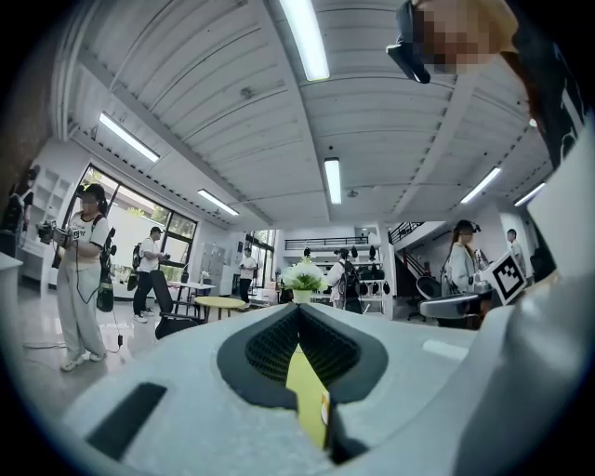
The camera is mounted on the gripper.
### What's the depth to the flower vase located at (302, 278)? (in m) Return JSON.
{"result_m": 0.47}

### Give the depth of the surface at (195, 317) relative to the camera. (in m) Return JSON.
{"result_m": 0.95}

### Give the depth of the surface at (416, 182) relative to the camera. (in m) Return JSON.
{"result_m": 2.16}

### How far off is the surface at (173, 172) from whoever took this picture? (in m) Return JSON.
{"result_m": 2.31}

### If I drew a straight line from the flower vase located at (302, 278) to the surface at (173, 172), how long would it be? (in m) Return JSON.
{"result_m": 3.62}

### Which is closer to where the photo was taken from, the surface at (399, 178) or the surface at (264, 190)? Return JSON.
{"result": "surface at (399, 178)"}

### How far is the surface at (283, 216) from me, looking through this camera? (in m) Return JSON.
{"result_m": 4.33}

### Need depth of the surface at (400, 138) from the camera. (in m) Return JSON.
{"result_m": 1.52}

